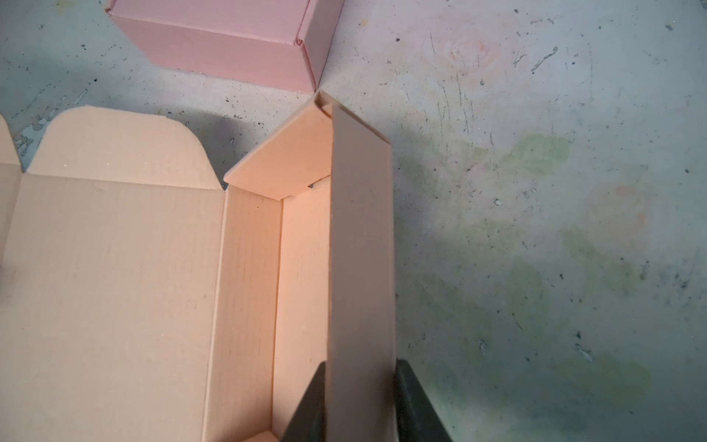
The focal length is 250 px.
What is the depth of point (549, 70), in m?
0.188
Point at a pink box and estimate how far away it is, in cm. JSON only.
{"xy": [261, 42], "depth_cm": 16.6}
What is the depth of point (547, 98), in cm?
18.4
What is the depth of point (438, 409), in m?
0.154
